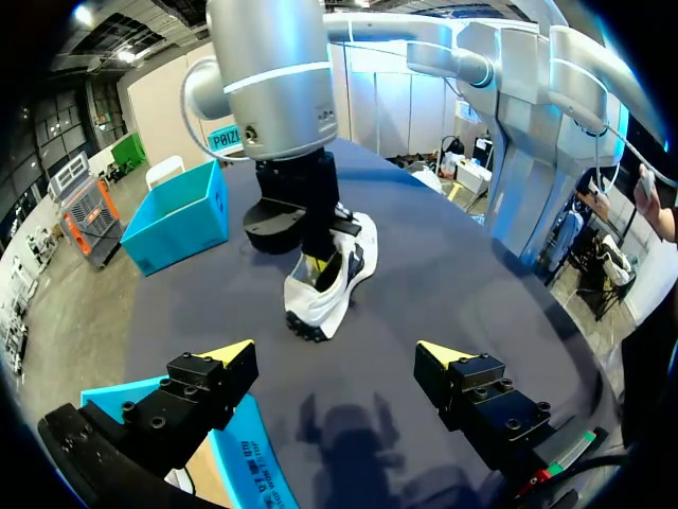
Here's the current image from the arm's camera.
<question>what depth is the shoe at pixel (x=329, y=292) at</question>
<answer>32.9 centimeters.</answer>
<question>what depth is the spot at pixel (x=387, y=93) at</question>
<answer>192.5 centimeters.</answer>
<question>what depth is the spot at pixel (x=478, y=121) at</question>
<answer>204.6 centimeters.</answer>
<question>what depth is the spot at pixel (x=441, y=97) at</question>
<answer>210.4 centimeters.</answer>
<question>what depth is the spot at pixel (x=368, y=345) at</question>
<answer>33.8 centimeters.</answer>
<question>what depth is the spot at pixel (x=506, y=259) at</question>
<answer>43.1 centimeters.</answer>
